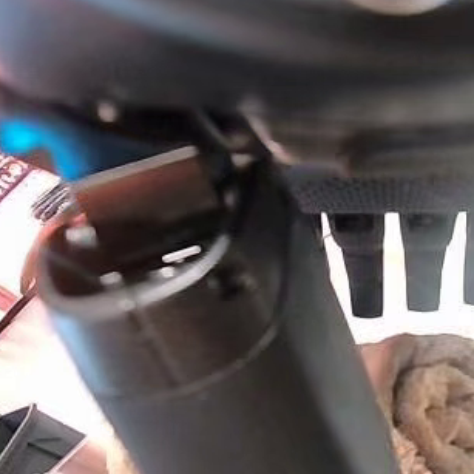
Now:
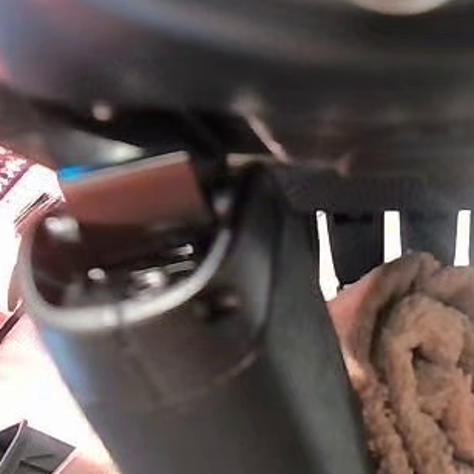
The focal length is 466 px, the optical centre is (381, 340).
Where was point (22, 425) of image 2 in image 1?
[32, 408]
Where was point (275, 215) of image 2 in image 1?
on the gripper
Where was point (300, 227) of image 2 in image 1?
on the gripper
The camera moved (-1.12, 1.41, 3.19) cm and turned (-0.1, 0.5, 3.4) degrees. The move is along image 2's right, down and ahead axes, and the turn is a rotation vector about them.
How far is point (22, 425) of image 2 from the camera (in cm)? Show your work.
Same point in image 1: (32, 408)
Lens distortion: small
Corrected for the turn = (32, 408) rotated by (0.1, -0.5, -3.4) degrees = (30, 428)
Disparity in x = 30 - 22 = 8 px, too small to triangulate
Depth by eye ≈ 77.8 cm
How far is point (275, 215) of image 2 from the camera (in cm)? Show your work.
Same point in image 1: it moves with the camera, so can't triangulate
Depth by eye ≈ 6.6 cm
